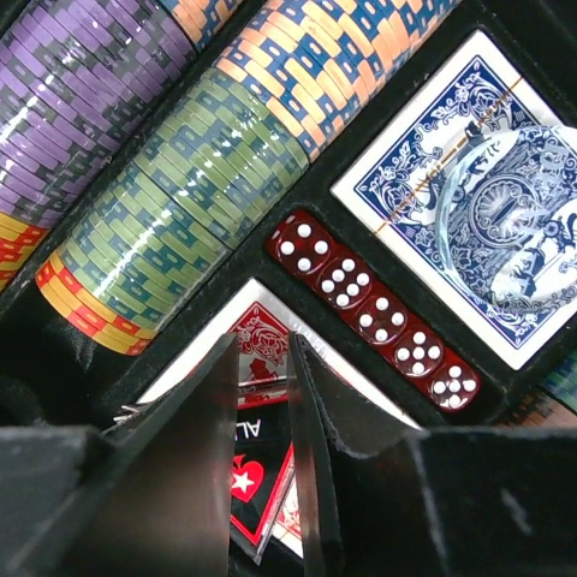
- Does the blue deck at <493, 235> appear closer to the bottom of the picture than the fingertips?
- No.
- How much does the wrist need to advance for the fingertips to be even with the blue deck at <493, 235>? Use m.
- Still 0.027 m.
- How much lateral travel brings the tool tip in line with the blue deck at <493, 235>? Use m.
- 0.075 m to the right, roughly.
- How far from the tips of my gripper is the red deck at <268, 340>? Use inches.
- I estimate 0.2 in.
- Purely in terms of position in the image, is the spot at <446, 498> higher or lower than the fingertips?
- The spot at <446, 498> is lower in the image.
